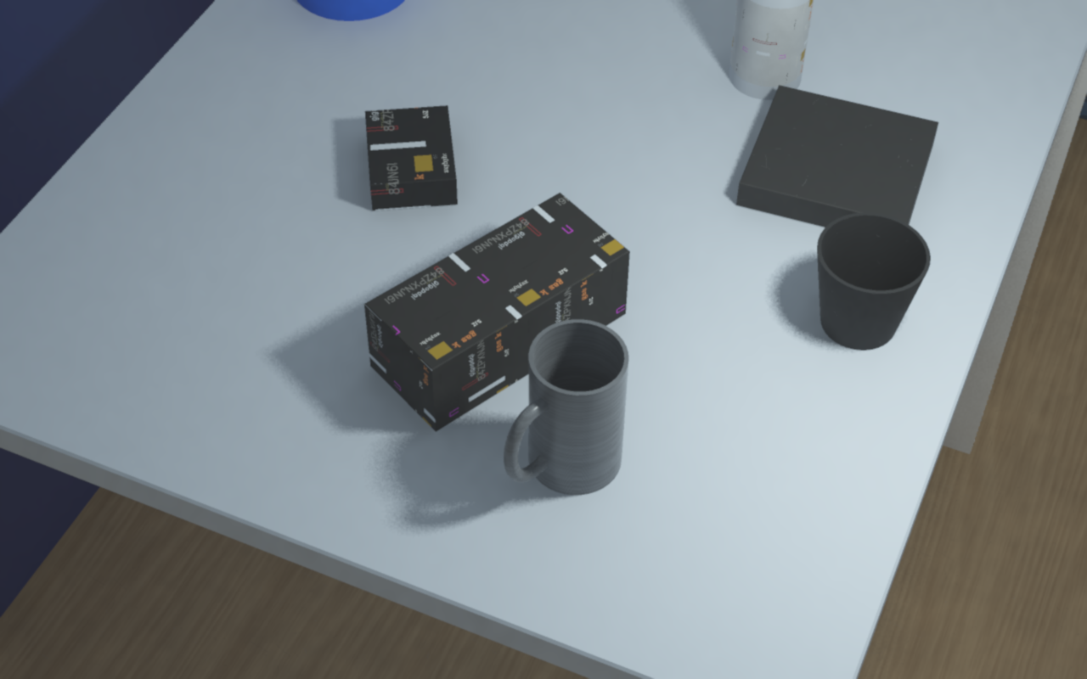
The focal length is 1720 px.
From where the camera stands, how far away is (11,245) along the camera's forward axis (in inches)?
54.11

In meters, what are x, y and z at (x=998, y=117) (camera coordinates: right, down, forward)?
(0.394, -0.193, 1.487)

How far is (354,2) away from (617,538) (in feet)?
2.008

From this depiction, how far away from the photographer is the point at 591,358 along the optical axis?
120.1 cm

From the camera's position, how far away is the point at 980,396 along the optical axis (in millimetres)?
2068

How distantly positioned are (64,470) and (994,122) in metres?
0.825

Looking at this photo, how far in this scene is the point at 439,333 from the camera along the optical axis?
1222 mm

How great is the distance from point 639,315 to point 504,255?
0.127 m

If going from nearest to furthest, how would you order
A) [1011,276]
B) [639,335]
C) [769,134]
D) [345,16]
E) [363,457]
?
[363,457], [639,335], [769,134], [345,16], [1011,276]

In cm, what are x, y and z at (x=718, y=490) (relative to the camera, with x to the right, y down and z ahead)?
(12.4, 10.7, 122.1)

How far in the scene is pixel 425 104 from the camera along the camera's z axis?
1.491 metres

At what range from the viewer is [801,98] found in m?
1.461

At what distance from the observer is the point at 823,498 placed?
3.993ft

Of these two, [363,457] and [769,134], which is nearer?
[363,457]

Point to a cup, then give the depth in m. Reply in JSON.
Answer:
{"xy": [871, 266], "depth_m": 1.324}

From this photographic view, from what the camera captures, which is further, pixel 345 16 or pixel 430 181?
pixel 345 16

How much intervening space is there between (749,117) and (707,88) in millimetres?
51

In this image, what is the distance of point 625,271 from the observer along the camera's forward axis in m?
1.292
